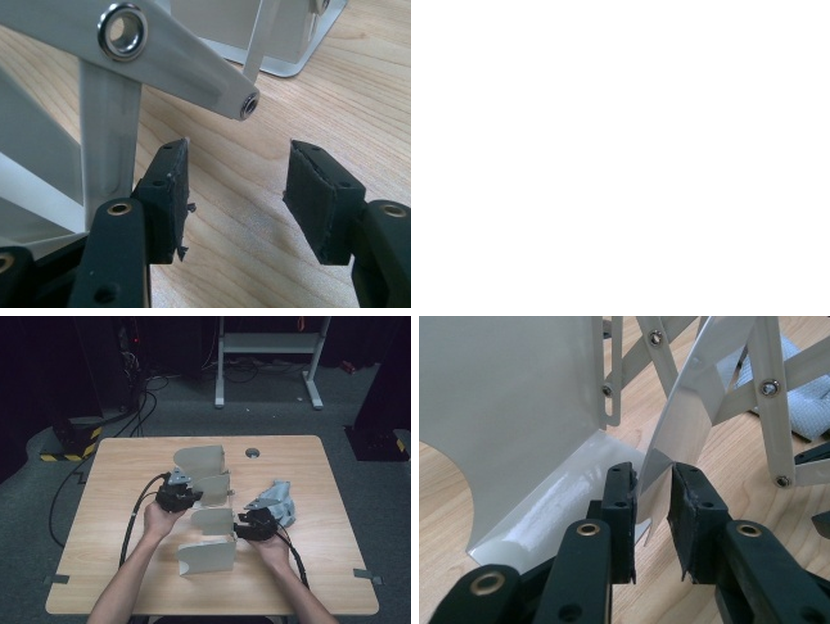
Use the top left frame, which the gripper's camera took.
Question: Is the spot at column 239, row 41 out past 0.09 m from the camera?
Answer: yes

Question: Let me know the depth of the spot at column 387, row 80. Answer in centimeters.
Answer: The camera is 15.1 cm from the spot at column 387, row 80.

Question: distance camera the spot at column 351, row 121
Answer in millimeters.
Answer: Maybe 142 mm.

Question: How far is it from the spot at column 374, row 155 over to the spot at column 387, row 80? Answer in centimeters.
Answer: Close to 5.1 cm.

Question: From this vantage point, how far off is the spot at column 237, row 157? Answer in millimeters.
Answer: The spot at column 237, row 157 sits about 142 mm away.

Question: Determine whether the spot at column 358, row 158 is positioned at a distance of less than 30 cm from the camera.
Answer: yes

